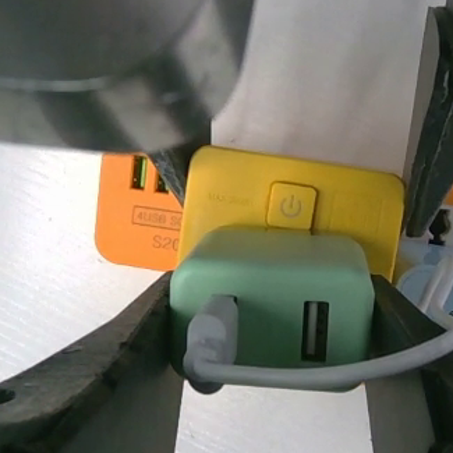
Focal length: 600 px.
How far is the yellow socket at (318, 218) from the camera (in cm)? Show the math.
Real span ≈ 5.8 cm
Edges: (186, 201), (400, 229)
Span in pixels = sqrt((400 - 186)^2 + (229 - 201)^2) = 216 px
Distance from the camera = focal length * real span / span in pixels = 600 * 5.8 / 216 = 16.1 cm
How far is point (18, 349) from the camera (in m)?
0.271
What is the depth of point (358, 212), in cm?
16.0
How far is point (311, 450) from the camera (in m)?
0.265
